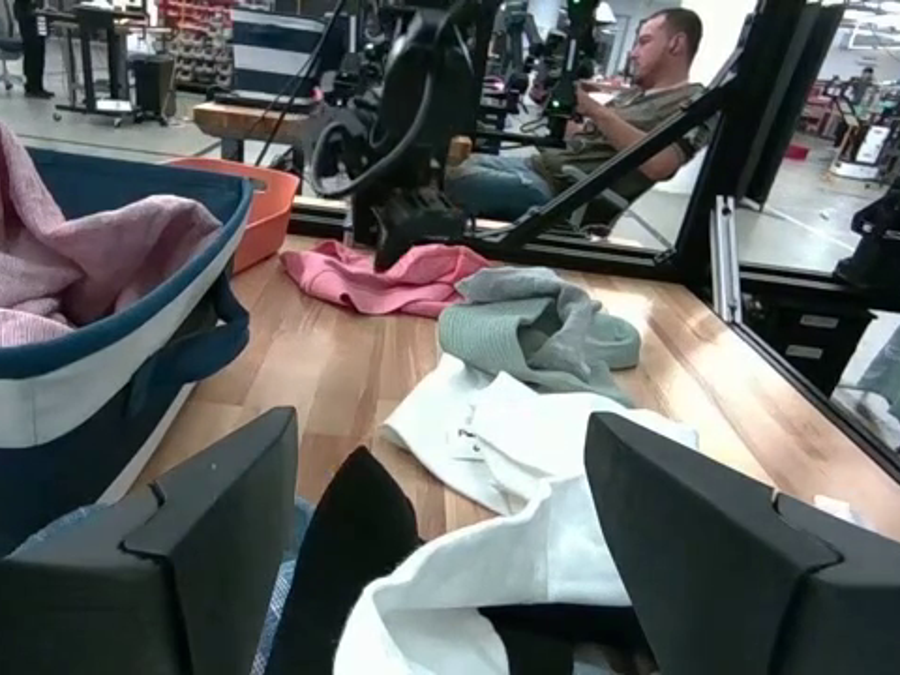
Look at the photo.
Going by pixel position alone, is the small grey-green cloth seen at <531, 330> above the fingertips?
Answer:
yes
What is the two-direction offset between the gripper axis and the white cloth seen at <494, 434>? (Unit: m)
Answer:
0.051 meters to the right, then 0.117 meters down
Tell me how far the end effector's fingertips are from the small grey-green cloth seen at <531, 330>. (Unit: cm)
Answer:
~39.3 centimeters
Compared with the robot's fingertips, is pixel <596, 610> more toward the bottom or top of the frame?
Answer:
bottom
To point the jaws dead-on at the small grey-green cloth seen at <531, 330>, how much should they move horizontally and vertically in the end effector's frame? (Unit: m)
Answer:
0.103 meters to the right, then 0.100 meters down
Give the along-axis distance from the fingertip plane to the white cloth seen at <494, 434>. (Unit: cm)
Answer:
~22.4 centimeters
